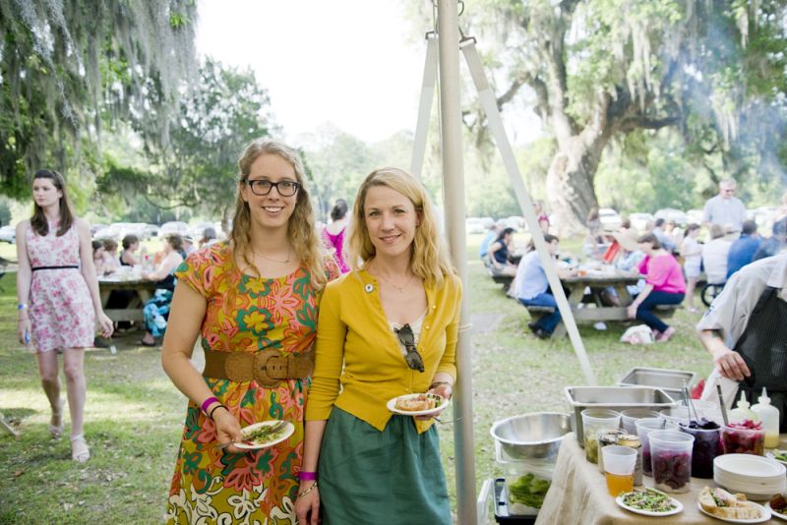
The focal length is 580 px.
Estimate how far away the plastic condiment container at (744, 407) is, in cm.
201.4
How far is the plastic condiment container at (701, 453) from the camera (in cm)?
186.5
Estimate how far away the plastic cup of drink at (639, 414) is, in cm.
213.4
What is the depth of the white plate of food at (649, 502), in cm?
166.9
